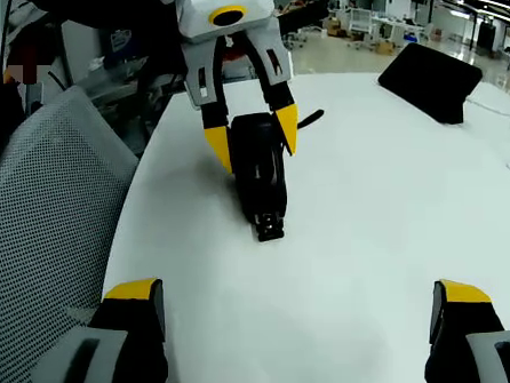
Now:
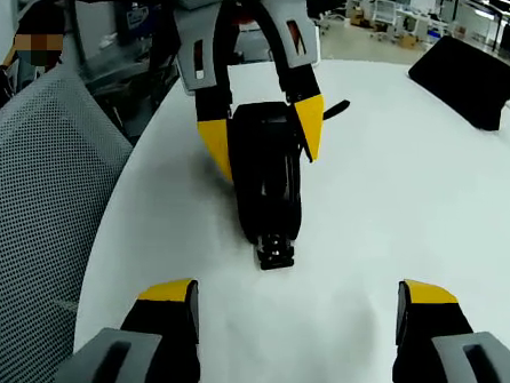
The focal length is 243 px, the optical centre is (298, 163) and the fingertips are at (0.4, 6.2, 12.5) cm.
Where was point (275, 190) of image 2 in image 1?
[267, 175]
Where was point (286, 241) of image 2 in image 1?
[276, 216]
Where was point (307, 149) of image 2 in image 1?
[287, 146]
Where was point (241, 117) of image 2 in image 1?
[237, 125]
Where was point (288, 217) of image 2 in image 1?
[278, 198]
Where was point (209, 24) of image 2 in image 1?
[209, 54]
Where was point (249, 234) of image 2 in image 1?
[248, 215]
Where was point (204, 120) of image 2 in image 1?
[209, 128]
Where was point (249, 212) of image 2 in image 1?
[247, 194]
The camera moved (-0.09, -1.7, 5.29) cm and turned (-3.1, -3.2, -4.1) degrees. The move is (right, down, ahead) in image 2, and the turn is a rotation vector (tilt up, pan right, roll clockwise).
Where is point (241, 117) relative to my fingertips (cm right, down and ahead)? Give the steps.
Same point in image 1: (237, 125)
Lens distortion: too large to triangulate
Depth by eye ≈ 16.0 cm
Right of the camera = (x − centre x) × depth ÷ focal length = (241 − 298) × 16.0 ÷ 243 = -3.8 cm
Down from the camera = (y − centre y) × depth ÷ focal length = (117 − 163) × 16.0 ÷ 243 = -3.0 cm
Offset = (right, down, depth) − fingertips = (-3.8, -3.0, 16.0) − (0.4, 6.2, 12.5) = (-4.2, -9.2, 3.5) cm
Between the fingers? no
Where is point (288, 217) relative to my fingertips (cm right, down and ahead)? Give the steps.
Same point in image 1: (278, 198)
Lens distortion: small
Corrected for the turn = (278, 198) rotated by (3.1, 3.2, 4.1) degrees = (290, 184)
Disparity in y = 184 − 217 = -33 px
Pixels from centre = 184 − 163 = 21 px
Depth = (focal length × move down − pixels from centre × move ahead) ÷ disparity = (243 × (-1.7) − 21 × 5.29) ÷ (-33) = (-413.1 − 111.09) ÷ (-33) = -524.19 ÷ (-33) = 15.9 cm
Right of the camera = (x − centre x) × depth ÷ focal length = (288 − 298) × 15.9 ÷ 243 = -0.7 cm
Down from the camera = (y − centre y) × depth ÷ focal length = (217 − 163) × 15.9 ÷ 243 = 3.5 cm
Offset = (right, down, depth) − fingertips = (-0.7, 3.5, 15.9) − (0.4, 6.2, 12.5) = (-1.1, -2.7, 3.4) cm
Between the fingers? no
